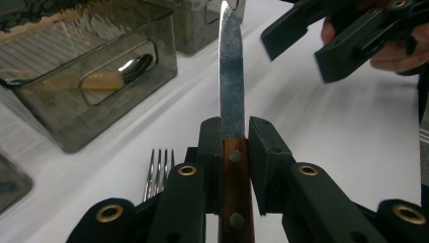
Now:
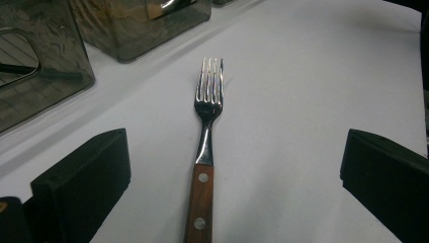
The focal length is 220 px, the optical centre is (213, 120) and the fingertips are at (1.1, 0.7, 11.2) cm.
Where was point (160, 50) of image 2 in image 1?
[114, 128]
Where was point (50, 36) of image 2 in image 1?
out of view
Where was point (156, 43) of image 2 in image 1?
[107, 122]
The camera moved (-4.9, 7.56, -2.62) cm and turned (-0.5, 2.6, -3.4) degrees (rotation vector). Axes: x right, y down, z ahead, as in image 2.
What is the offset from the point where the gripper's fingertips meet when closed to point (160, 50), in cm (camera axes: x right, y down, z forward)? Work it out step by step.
Same point in image 1: (114, 128)
Lens distortion: small
Corrected for the turn = (114, 128) rotated by (0.5, -2.6, 3.4) degrees = (102, 120)
Parallax in y = 120 - 50 = 70 px
Pixels from centre = 120 - 120 = 0 px
Depth = (focal length × move down - pixels from centre × move ahead) / parallax = (220 × 7.56 - 0 × (-2.62)) / 70 = (1663.2 - 0) / 70 = 1663.2 / 70 = 23.8 cm
Right of the camera ≈ -5.8 cm
Down from the camera ≈ -7.7 cm
From the fingertips = (right, down, depth) - fingertips = (-5.8, -7.7, 23.8) - (1.1, 0.7, 11.2) = (-6.9, -8.4, 12.6) cm
Between the fingers? no
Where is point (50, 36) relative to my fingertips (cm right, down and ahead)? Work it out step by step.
Same point in image 1: out of view, so can't triangulate
Depth by eye ≈ 14.3 cm
Right of the camera ≈ -10.8 cm
Down from the camera ≈ -5.5 cm
From the fingertips = (right, down, depth) - fingertips = (-10.8, -5.5, 14.3) - (1.1, 0.7, 11.2) = (-11.9, -6.2, 3.1) cm
Between the fingers? no
